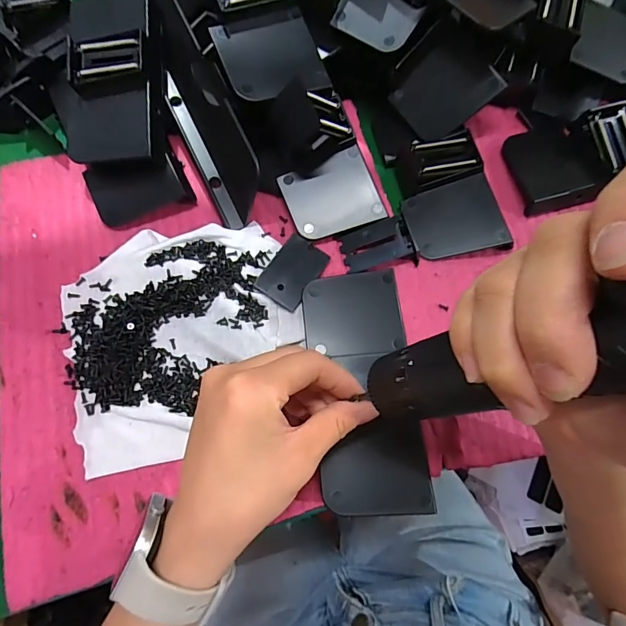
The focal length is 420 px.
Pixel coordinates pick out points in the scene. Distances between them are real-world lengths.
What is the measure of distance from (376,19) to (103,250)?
275mm

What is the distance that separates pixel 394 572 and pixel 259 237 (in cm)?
37.4

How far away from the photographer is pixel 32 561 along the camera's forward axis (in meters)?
0.270

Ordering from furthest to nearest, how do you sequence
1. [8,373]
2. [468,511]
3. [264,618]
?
[468,511] > [264,618] > [8,373]

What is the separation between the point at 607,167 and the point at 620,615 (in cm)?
32.1

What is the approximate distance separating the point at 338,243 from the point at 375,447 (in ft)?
0.522

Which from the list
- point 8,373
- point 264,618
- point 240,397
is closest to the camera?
point 240,397

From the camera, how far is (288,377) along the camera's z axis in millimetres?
205

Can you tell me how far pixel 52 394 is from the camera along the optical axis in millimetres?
300

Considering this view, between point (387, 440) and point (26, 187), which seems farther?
point (26, 187)

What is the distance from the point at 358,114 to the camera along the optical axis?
383 millimetres

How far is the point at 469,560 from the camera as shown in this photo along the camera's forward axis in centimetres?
45.5

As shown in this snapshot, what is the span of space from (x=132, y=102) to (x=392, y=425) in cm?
31.0

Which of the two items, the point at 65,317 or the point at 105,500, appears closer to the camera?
the point at 105,500

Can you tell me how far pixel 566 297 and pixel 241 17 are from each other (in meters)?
0.303

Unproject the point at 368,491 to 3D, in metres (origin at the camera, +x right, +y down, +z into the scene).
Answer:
(0.035, 0.113, 0.267)

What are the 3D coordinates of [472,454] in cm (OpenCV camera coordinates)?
(10.7, 9.5, 28.3)

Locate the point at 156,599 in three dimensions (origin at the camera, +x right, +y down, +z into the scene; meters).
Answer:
(-0.073, 0.134, 0.197)

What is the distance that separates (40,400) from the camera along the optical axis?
0.982ft

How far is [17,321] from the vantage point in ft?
1.043

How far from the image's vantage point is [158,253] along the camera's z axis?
32.9cm

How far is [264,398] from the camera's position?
0.195m

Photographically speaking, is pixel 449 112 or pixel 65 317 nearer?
pixel 65 317
